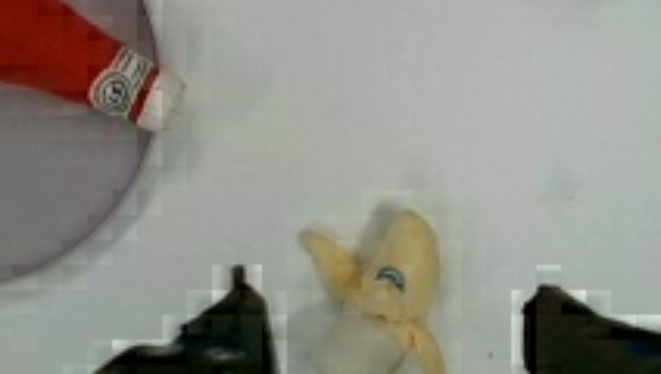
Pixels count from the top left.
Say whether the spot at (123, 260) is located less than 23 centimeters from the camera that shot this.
No.

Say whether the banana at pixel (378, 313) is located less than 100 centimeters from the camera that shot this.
Yes.

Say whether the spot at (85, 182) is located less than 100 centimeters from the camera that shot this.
Yes.

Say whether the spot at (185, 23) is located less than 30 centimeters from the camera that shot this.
No.

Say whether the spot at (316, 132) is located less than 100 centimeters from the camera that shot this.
Yes.

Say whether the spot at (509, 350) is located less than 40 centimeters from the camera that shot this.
No.

